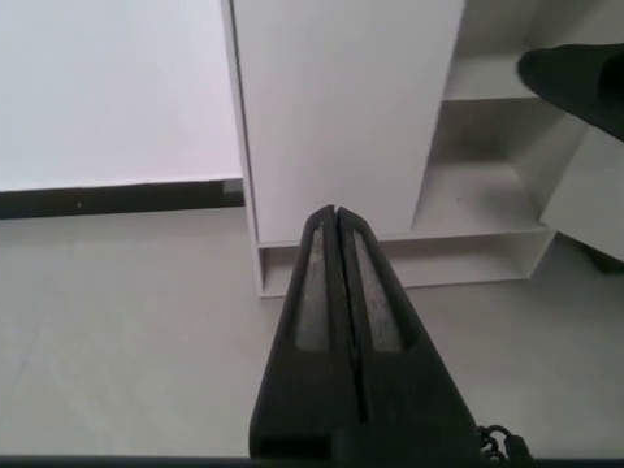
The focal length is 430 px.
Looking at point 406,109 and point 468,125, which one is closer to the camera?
point 406,109

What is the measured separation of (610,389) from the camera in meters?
0.474

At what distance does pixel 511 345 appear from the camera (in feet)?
1.675

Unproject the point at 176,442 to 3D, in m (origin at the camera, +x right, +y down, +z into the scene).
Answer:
(-0.138, 0.211, 0.418)

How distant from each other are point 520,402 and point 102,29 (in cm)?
62.7

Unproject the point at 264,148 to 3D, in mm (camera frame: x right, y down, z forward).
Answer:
(-45, -78, 386)

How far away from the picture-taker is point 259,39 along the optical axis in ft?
1.050

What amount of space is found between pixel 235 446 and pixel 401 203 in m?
0.302

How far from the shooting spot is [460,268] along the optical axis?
577 mm

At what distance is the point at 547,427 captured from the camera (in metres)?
0.441

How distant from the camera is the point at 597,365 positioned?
1.622 feet

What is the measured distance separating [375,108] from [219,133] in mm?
274

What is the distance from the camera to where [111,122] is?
54.7 centimetres

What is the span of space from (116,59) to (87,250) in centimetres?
26.2

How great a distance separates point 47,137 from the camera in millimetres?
549

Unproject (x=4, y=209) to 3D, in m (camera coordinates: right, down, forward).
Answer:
(-0.455, -0.036, 0.605)

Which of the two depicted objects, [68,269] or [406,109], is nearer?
[406,109]

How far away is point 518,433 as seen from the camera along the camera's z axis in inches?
17.08

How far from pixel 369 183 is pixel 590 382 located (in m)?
0.342

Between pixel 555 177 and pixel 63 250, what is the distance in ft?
2.079
